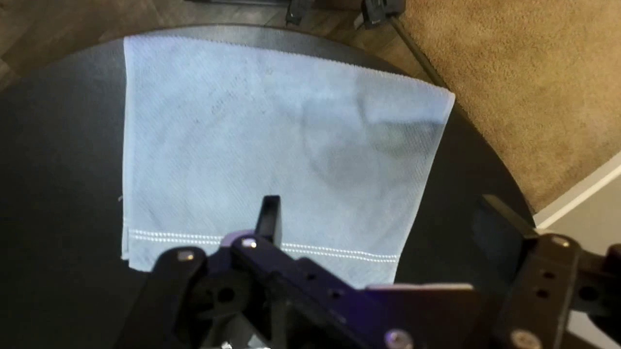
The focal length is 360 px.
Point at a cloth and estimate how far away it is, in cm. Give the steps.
Location: (219, 141)
Edge pixels: (123, 143), (431, 166)
Apparent size = sqrt((431 - 123)^2 + (166 - 143)^2) = 309 px
Real size: about 43.2 cm
Depth = focal length * real size / apparent size = 360 * 43.2 / 309 = 50.3 cm
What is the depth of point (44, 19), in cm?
116.5
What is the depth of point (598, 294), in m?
0.113
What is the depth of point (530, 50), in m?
1.275
